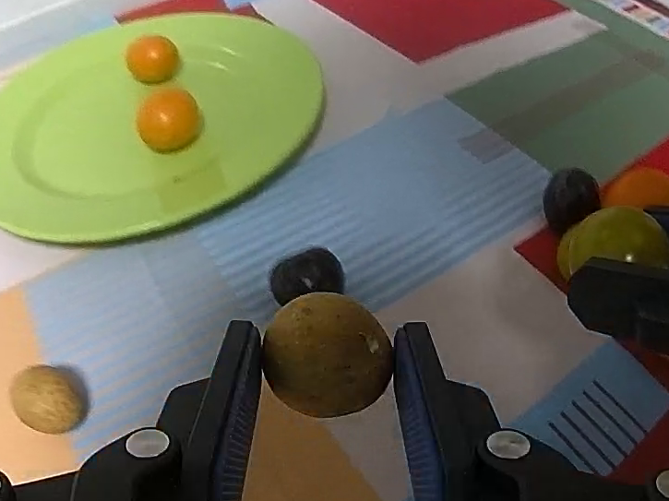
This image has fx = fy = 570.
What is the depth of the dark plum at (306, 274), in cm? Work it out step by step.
True span ≈ 2.8 cm
Edge pixels: (269, 282), (342, 267)
Span in the image = √((342 - 269)² + (282 - 267)²) = 75 px
Depth = focal length · true span / span in the image = 570 · 2.8 / 75 = 21.3 cm
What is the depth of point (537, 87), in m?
0.34
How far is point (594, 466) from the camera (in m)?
0.16
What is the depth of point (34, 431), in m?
0.18
